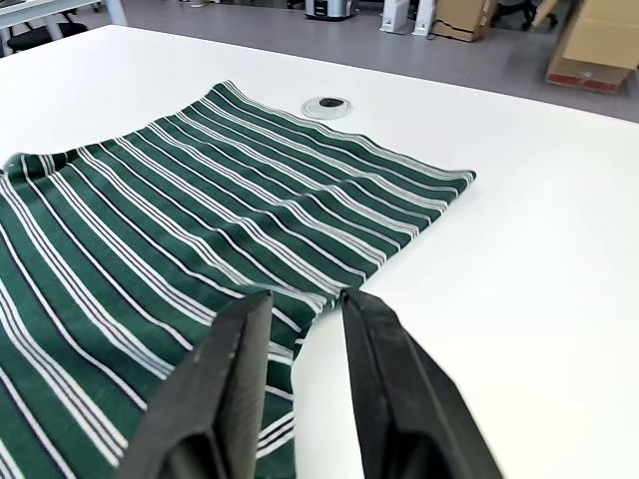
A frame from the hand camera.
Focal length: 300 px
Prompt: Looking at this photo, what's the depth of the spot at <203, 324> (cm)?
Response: 18.5 centimeters

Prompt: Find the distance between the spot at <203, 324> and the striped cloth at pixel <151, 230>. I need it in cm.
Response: 10.7 centimeters

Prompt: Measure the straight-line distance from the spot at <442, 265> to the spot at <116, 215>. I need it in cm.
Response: 26.8 centimeters

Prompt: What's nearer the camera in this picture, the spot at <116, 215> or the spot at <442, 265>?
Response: the spot at <442, 265>

